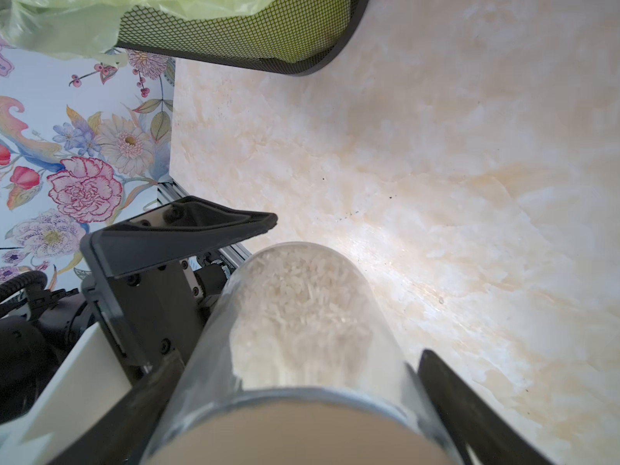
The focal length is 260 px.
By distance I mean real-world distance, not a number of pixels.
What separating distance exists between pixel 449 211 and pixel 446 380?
224 millimetres

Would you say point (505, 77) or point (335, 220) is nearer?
point (505, 77)

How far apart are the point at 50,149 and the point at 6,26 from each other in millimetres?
464

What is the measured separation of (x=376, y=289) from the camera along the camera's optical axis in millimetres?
342

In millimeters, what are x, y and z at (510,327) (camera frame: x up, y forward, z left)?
(-86, 264, -193)

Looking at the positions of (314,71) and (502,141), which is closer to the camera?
(502,141)

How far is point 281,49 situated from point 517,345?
1.166 ft

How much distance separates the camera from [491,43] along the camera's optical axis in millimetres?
222

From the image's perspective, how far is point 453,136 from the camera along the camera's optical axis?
0.25 metres

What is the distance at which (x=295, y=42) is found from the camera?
25.3cm

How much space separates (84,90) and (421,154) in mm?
608

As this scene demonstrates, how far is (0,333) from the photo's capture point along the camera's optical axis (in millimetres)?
144

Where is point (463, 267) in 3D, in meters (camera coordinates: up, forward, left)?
(-0.033, 0.276, -0.157)

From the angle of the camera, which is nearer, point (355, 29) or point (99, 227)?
point (355, 29)

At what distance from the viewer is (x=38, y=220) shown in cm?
51.9

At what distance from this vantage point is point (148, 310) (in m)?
0.13

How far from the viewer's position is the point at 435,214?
280mm
